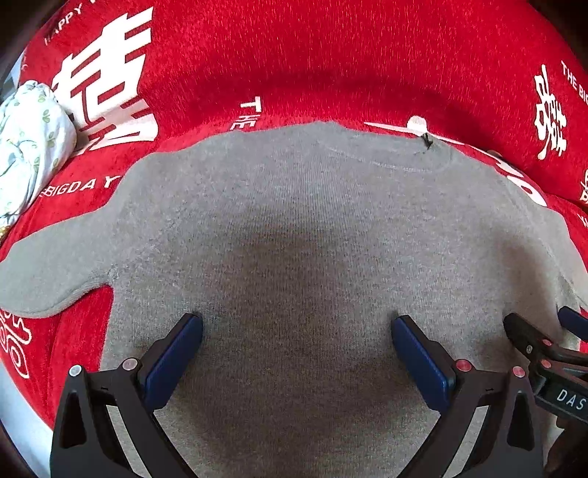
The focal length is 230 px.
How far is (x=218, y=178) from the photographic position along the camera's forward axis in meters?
0.17

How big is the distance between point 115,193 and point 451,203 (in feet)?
1.06

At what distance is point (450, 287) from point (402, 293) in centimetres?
3.6

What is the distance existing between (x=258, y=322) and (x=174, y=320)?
1.83 inches

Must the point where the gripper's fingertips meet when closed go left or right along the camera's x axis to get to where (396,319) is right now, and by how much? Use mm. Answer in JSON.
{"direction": "right", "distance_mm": 50}

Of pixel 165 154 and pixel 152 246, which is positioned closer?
pixel 152 246

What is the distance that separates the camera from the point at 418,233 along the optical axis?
140 mm

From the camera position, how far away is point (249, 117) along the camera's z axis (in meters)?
0.28

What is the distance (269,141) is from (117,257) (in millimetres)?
171

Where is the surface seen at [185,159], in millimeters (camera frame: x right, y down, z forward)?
(-109, -90, 190)

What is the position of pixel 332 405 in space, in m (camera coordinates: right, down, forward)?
(0.016, 0.070, 0.085)

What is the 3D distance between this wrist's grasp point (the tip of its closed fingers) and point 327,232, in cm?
5.1

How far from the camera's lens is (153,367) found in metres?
0.06

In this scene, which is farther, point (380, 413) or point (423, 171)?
point (423, 171)

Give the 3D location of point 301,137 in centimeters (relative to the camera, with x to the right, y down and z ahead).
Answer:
(0.5, -11.5, 20.9)

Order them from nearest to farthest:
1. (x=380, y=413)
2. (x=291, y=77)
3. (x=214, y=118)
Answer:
1. (x=380, y=413)
2. (x=291, y=77)
3. (x=214, y=118)

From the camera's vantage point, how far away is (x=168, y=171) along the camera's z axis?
179 millimetres

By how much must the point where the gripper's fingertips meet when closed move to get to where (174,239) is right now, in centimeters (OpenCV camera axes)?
(-8.0, -4.2, 0.4)

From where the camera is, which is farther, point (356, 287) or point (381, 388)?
point (356, 287)

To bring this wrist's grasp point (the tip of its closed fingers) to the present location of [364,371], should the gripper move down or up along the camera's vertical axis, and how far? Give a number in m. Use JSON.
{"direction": "down", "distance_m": 0.023}

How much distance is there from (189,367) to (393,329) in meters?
0.10

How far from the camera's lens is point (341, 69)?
21.4 cm

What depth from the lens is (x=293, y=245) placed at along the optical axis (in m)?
0.13

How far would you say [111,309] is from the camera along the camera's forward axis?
10.4 cm

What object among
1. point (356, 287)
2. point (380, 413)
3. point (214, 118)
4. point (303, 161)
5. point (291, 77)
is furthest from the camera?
point (214, 118)

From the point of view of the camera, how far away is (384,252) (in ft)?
0.43

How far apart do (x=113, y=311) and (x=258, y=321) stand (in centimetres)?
9.4
